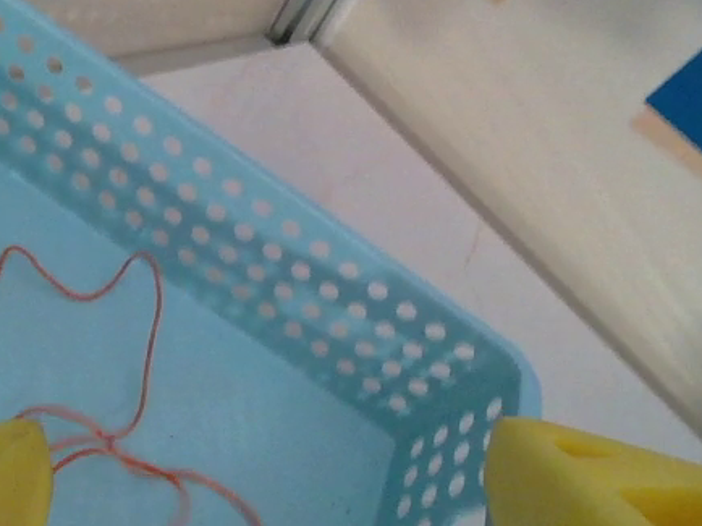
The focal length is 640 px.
jaw tips to the blue basket near x=324, y=384 forward along the gripper's pointing direction: 0.17 metres
the blue basket near x=324, y=384 offset left or right of the fingertips: 0.03 metres right
